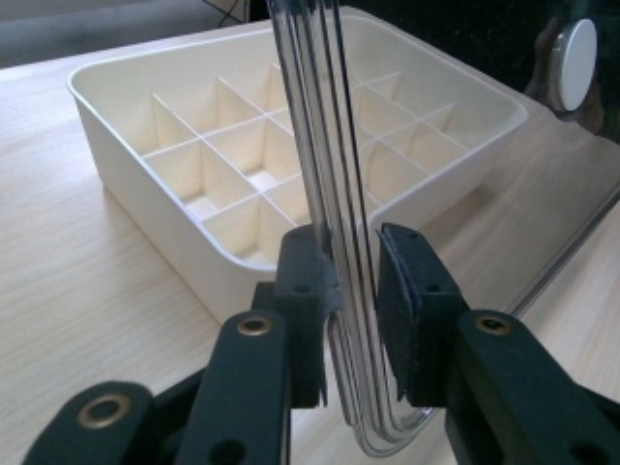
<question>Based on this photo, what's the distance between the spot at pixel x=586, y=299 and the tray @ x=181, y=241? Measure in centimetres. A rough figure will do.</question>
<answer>30 cm.</answer>
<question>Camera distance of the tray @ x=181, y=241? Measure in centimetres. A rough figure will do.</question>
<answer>22 cm.</answer>
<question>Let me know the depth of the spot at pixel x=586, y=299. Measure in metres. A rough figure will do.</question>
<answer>0.32 m.</answer>
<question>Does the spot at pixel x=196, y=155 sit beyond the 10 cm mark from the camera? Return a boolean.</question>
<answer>True</answer>
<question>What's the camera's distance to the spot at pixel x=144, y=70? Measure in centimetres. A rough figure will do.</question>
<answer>29 cm.</answer>
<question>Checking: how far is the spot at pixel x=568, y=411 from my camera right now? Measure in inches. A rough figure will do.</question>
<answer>2 in.</answer>
